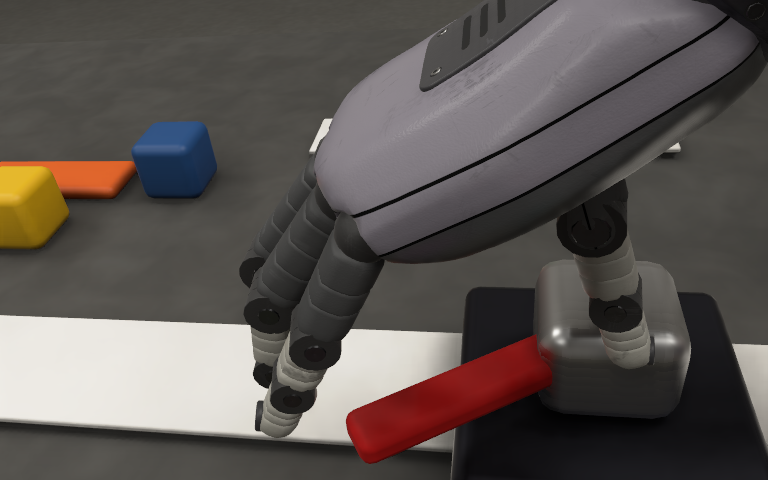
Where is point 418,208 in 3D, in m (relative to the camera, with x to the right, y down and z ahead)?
(0.007, -0.007, 0.148)

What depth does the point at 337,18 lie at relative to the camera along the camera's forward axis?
3429 millimetres

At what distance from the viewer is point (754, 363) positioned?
0.358 metres

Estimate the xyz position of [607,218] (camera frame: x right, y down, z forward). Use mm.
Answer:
(65, -6, 202)

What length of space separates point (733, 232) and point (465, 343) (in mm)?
233

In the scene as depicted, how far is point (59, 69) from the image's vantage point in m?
0.824

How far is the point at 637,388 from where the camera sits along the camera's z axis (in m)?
0.276

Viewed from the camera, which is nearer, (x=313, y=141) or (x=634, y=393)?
(x=634, y=393)

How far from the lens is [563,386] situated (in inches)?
11.12

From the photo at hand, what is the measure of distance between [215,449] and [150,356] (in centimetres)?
7.8

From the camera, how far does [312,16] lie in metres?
3.488

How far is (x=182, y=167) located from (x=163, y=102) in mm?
216

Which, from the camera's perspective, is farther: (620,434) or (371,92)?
(620,434)

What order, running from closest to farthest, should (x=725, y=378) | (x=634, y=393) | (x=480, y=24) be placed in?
1. (x=480, y=24)
2. (x=634, y=393)
3. (x=725, y=378)

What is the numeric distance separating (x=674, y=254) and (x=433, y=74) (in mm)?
346

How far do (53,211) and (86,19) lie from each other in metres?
3.750

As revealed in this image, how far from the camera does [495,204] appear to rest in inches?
5.69

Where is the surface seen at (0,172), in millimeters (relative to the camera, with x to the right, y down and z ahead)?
(-290, -51, 520)

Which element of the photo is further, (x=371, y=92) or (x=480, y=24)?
(x=371, y=92)

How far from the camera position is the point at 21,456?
36.7cm

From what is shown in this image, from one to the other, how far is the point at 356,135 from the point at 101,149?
548 millimetres

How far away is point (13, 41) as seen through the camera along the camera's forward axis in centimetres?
361.0

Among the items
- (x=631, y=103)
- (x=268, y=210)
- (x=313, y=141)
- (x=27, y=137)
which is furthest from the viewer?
(x=27, y=137)
